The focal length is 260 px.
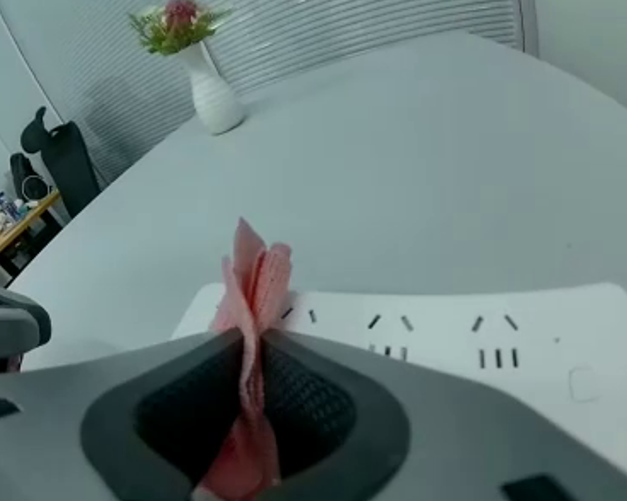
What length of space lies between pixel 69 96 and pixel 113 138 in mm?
394

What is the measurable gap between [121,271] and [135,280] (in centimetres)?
4.1

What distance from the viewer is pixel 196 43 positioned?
387 millimetres

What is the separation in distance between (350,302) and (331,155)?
210mm

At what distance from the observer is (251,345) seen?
0.101m

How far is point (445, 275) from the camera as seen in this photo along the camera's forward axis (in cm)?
15.4

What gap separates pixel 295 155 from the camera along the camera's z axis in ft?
1.041

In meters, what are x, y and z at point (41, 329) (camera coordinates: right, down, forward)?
(-0.156, 0.057, 0.101)

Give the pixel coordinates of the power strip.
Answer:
(520, 350)

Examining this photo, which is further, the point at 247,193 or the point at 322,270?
the point at 247,193

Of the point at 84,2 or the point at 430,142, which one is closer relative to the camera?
the point at 430,142

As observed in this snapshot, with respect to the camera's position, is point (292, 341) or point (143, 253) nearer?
point (292, 341)

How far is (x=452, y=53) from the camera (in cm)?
44.9

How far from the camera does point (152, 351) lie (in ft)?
0.250

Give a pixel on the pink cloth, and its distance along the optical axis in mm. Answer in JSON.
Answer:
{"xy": [254, 322], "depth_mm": 103}

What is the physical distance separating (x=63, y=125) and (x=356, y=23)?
53.64 inches

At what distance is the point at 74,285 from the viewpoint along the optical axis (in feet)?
0.848

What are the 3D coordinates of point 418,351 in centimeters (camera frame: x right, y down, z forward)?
(4.3, 4.2, 10.5)

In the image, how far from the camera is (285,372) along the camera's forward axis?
0.301ft
